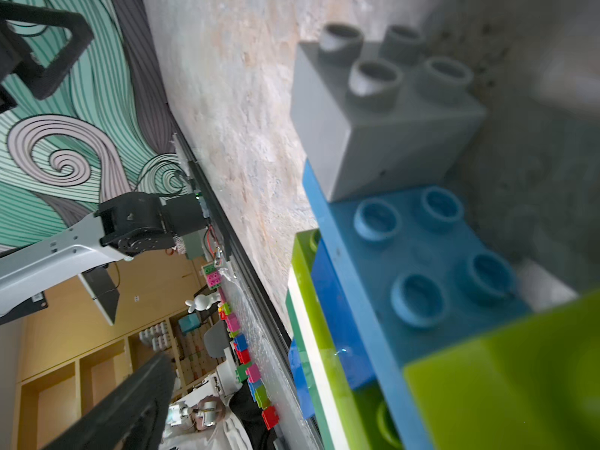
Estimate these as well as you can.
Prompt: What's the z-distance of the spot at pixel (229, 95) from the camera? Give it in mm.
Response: about 201 mm

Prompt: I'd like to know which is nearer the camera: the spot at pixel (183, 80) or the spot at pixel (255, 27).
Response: the spot at pixel (255, 27)

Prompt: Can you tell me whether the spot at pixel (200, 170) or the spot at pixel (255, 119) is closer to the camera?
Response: the spot at pixel (255, 119)

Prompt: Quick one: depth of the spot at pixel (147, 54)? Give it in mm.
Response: about 522 mm

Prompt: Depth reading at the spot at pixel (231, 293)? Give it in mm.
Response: about 561 mm

